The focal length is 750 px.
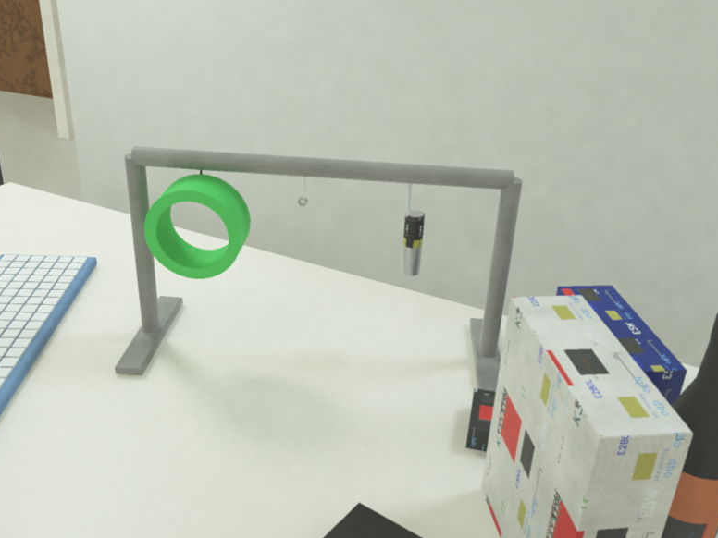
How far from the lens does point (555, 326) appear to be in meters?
0.556

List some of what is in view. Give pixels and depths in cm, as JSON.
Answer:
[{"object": "battery", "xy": [413, 243], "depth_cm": 80.5}, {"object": "box", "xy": [577, 434], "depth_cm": 47.4}]

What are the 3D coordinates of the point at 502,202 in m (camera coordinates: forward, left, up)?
(0.776, -0.149, 0.069)

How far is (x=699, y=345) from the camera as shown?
41.06 inches

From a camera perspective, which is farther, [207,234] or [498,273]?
[207,234]

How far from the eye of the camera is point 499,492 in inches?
24.94

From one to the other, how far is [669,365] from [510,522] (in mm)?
232

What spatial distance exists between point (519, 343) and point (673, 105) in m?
0.521

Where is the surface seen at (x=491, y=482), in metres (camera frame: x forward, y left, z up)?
(0.653, -0.116, -0.187)

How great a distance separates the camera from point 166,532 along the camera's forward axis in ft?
2.047

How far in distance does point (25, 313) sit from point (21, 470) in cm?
26.3

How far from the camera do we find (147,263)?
32.90 inches

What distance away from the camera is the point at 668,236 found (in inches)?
39.50

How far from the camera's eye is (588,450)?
1.505ft

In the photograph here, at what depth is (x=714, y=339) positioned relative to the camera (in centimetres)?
51.9

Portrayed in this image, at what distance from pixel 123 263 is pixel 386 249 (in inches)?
16.09

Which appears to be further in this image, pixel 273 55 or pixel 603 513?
pixel 273 55

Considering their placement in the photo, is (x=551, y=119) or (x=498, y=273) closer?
(x=498, y=273)
